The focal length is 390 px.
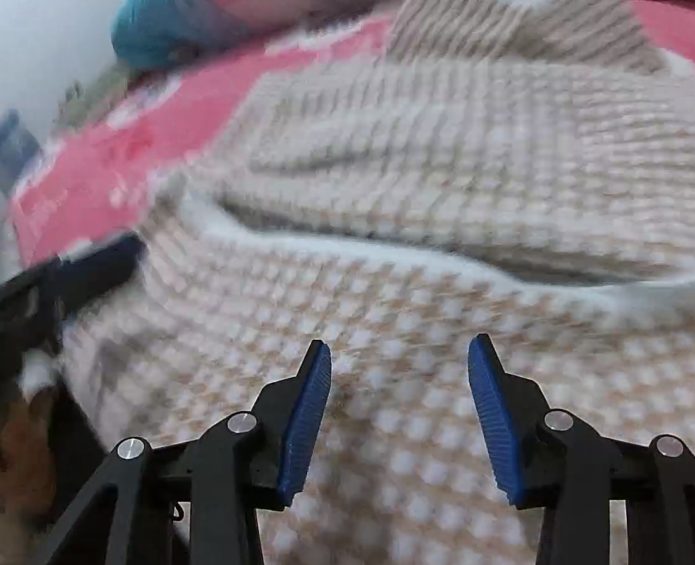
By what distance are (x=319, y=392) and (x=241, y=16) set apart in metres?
0.696

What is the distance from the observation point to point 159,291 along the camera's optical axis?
0.759ft

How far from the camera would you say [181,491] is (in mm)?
70

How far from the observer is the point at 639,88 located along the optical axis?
15.7cm

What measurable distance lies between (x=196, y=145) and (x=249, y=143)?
0.162 meters

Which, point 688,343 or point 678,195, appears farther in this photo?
point 678,195

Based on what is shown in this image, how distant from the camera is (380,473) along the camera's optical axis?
133 millimetres

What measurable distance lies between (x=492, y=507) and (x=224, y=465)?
0.314ft

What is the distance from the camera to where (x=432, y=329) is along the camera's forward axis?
0.488 ft

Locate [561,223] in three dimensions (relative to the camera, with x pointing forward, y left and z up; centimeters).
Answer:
(14.2, -8.8, 2.4)

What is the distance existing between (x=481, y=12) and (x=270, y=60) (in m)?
0.374

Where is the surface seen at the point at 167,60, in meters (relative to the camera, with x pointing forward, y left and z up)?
(0.733, 0.442, 0.503)

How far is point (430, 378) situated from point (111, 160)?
59.7 cm

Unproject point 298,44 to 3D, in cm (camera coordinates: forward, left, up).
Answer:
(51.8, 8.7, 36.4)

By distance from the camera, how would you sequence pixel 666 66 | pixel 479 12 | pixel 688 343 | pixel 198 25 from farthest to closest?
1. pixel 198 25
2. pixel 479 12
3. pixel 666 66
4. pixel 688 343

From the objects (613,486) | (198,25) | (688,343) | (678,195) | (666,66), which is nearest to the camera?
(613,486)

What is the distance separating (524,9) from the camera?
0.219 metres

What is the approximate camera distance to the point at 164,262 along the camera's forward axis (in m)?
0.244

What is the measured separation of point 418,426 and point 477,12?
30.3 centimetres

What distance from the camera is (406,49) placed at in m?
0.302

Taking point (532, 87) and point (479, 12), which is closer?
point (532, 87)

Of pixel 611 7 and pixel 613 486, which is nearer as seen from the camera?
pixel 613 486

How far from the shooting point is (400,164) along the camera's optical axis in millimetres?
201
